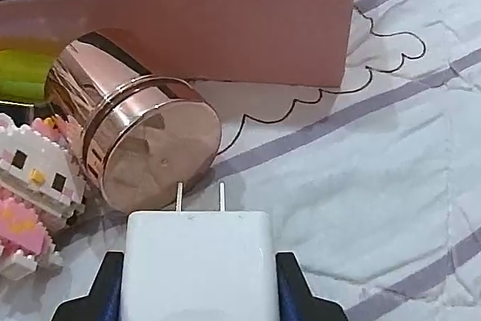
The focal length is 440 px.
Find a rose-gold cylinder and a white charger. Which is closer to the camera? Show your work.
Rose-gold cylinder: at (144, 133), depth ≈ 12.7 cm
White charger: at (198, 305), depth ≈ 10.0 cm
Depths: 10.0 < 12.7
Answer: white charger
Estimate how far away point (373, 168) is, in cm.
14.7
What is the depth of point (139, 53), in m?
0.18
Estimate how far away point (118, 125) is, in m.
0.12
